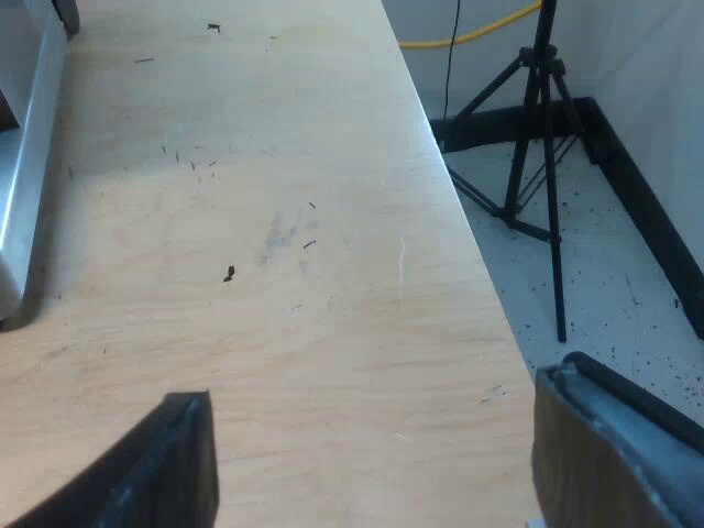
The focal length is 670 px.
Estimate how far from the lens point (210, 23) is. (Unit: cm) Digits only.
62.4

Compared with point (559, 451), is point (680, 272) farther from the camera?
Yes

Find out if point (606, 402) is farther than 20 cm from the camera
No

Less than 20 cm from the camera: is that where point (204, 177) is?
No

